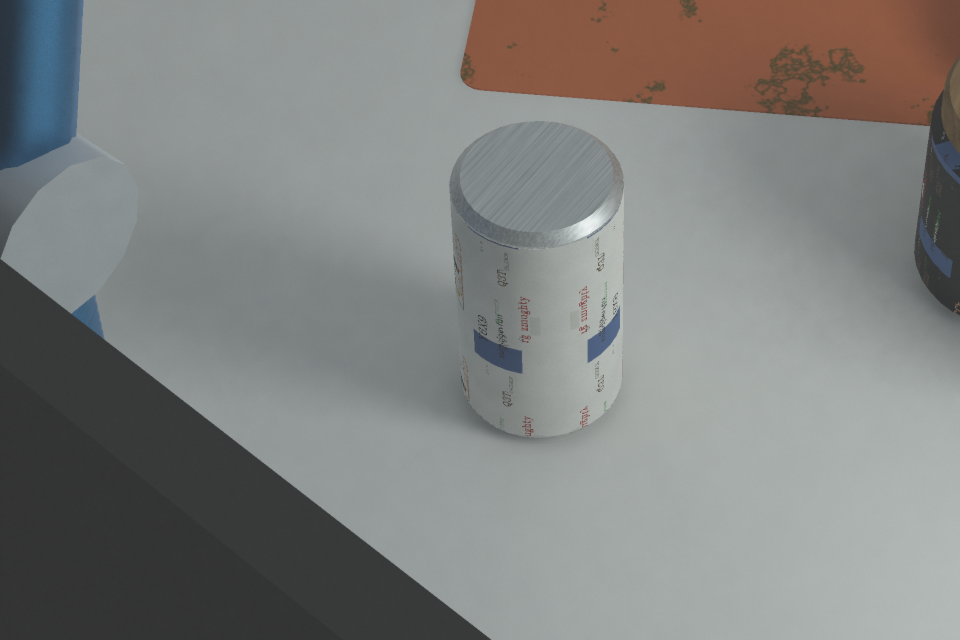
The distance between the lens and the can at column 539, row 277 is 100.4 cm.
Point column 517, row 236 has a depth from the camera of 99.1 cm.
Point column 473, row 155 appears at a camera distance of 101.7 cm.
